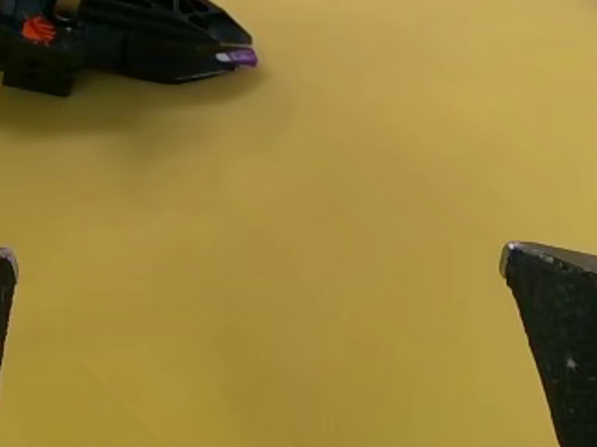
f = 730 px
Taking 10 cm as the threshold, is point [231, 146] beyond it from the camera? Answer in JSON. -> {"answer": true}
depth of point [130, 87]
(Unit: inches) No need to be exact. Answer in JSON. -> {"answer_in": 12}
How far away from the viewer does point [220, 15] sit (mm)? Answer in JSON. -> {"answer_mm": 320}
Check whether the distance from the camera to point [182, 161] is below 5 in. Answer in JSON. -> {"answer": false}
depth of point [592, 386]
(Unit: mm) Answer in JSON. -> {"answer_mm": 88}
